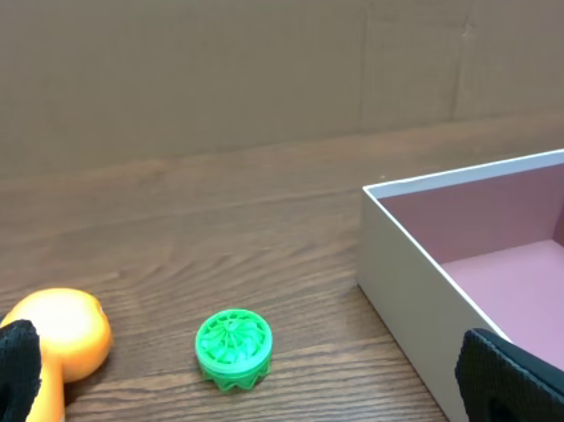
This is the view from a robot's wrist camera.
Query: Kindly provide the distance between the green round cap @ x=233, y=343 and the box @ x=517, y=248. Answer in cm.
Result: About 26.6 cm.
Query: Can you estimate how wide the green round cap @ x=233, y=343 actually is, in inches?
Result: roughly 1.9 in
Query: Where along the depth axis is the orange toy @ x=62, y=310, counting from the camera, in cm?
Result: Its depth is about 27.2 cm.
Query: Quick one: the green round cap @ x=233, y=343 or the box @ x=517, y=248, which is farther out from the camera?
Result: The box, I'd say.
